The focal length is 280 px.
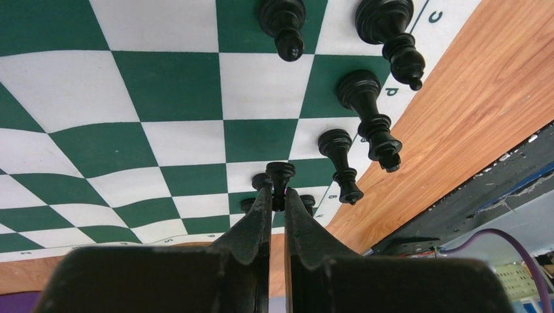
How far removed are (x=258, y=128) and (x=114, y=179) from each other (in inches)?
3.57

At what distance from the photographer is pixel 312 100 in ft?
0.43

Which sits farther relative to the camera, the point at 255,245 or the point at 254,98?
the point at 254,98

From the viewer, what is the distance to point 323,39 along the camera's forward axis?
10.6cm

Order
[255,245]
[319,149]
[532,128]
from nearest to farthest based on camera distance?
[255,245] → [319,149] → [532,128]

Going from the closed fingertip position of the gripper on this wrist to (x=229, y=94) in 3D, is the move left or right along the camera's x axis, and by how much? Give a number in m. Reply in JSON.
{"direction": "left", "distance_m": 0.021}

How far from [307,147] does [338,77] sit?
51 millimetres

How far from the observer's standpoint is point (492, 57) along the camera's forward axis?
0.13m

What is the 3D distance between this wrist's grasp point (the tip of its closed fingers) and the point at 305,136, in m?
0.03

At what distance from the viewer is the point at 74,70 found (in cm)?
10.1

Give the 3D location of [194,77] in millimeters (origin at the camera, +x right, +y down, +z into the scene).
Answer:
(-35, -33, 111)

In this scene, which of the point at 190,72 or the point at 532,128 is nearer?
the point at 190,72

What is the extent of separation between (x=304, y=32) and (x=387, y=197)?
0.614 ft

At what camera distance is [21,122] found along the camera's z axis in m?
0.12

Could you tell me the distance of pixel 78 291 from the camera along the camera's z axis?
3.1cm

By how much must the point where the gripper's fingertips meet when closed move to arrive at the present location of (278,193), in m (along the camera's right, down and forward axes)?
(0.000, -0.001, -0.016)

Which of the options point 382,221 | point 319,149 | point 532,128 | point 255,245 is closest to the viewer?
point 255,245

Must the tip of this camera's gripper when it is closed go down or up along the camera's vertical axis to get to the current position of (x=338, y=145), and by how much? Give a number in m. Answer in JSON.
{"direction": "up", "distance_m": 0.025}

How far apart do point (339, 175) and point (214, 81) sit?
0.08m

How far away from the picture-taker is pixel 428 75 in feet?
0.43

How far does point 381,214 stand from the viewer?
28.5 centimetres

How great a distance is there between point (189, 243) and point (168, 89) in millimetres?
193

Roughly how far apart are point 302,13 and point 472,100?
0.380 feet

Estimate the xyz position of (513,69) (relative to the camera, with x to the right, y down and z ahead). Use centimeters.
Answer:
(11.3, -4.4, 13.7)

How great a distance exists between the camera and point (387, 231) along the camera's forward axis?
0.34 metres

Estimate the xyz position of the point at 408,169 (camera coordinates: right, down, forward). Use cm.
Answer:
(9.5, 0.8, 21.1)
